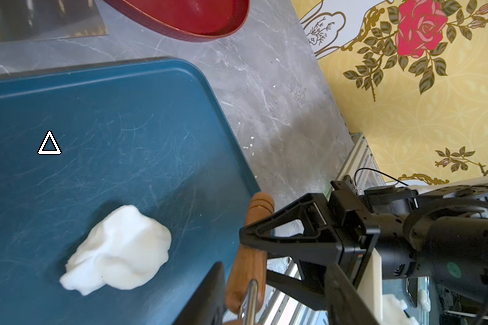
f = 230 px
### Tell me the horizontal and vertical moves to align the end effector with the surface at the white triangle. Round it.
Approximately 19 cm to the left and 0 cm up.

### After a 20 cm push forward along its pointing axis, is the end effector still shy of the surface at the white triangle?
No

